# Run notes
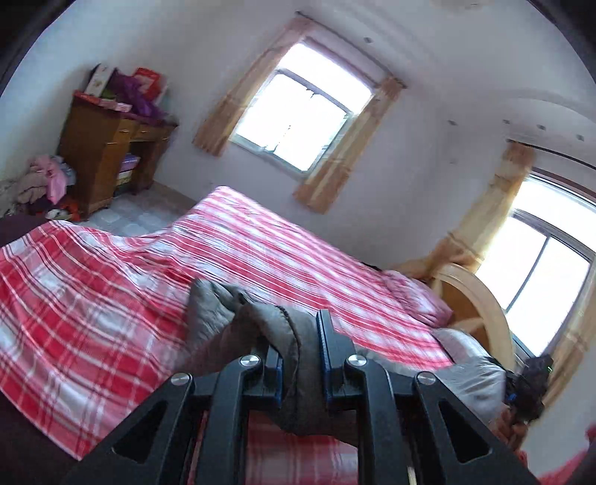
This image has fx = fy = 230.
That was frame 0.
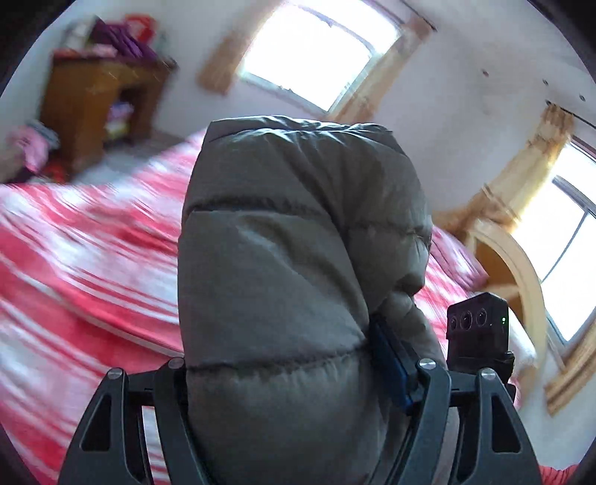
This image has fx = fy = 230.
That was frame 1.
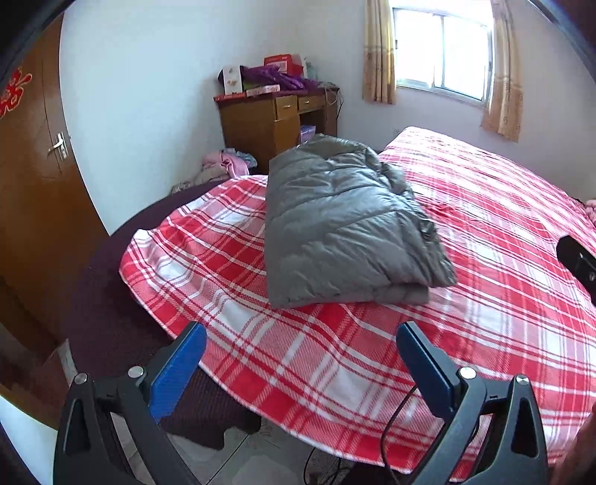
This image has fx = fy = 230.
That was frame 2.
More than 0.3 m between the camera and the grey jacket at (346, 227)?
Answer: nope
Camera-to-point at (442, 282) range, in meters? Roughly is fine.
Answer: I'd say 0.2 m.
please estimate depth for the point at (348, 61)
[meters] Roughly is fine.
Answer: I'd say 1.7 m.
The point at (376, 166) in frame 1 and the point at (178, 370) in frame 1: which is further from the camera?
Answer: Farther: the point at (376, 166) in frame 1
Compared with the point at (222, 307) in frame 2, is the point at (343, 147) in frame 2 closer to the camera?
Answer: nope
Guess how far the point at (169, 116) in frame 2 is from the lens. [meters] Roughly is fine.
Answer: Depth: 1.2 m.
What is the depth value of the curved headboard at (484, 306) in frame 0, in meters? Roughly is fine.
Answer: 1.2 m.
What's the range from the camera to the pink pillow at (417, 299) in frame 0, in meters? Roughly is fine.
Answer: Close to 1.5 m.
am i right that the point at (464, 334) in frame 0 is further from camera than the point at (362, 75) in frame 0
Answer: nope
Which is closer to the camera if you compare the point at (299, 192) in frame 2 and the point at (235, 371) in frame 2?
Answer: Closer: the point at (235, 371) in frame 2
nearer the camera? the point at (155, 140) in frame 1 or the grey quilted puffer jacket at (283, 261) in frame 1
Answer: It looks like the grey quilted puffer jacket at (283, 261) in frame 1 is nearer.
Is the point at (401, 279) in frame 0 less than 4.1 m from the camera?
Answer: yep
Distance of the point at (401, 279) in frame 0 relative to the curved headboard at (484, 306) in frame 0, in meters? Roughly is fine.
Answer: That's roughly 0.7 m.
